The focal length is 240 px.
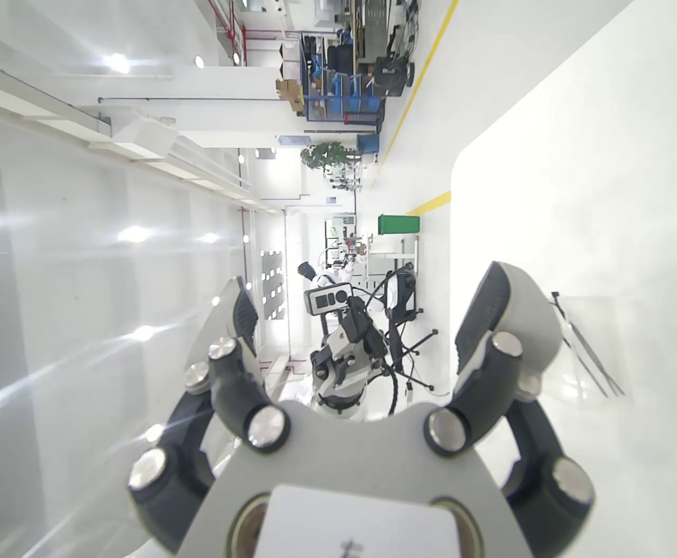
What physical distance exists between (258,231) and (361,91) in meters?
4.87

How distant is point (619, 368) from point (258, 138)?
242.23 inches

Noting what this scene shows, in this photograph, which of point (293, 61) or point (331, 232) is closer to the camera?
point (293, 61)

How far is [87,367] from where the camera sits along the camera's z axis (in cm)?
330.8

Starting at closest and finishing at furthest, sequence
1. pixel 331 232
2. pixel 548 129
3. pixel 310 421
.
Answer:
pixel 310 421
pixel 548 129
pixel 331 232

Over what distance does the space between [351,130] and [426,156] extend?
10.393ft

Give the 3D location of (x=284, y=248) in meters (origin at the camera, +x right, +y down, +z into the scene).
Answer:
(-2.299, -0.399, 7.278)

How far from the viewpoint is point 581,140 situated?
231 millimetres

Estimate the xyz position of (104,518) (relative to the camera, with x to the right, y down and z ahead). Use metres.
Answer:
(-3.512, 3.566, 3.188)

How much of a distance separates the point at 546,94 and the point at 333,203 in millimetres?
7111

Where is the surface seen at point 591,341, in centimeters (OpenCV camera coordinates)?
(21.6, 7.5, 21.9)

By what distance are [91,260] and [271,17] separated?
6.08 meters

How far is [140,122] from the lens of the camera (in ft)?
13.30

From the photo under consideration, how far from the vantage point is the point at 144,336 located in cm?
409.6

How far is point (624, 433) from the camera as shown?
19.2 centimetres

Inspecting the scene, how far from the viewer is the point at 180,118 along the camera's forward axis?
476.1 cm

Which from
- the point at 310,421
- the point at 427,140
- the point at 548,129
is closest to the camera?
the point at 310,421

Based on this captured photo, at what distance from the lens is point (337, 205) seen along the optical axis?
23.411ft

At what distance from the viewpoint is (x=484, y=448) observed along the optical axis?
1.270 ft

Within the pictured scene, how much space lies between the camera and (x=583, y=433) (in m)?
0.23

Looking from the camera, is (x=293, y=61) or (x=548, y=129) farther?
(x=293, y=61)

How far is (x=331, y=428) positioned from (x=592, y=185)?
0.30 metres
